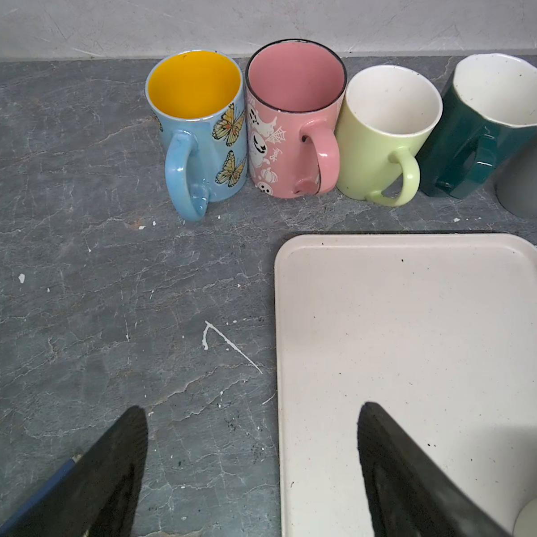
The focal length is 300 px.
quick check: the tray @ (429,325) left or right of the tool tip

right

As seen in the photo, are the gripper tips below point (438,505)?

no

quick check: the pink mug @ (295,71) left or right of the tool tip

right

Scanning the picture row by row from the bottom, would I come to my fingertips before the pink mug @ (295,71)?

yes

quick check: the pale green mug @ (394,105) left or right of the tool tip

right

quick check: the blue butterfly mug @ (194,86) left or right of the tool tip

left

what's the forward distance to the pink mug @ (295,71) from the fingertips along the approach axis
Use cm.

27.1 cm

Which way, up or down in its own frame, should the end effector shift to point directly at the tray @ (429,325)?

down

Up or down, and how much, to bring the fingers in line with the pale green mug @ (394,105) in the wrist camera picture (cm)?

up: 7.8 cm

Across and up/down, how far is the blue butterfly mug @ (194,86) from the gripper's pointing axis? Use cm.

left: 5.6 cm, up: 9.4 cm

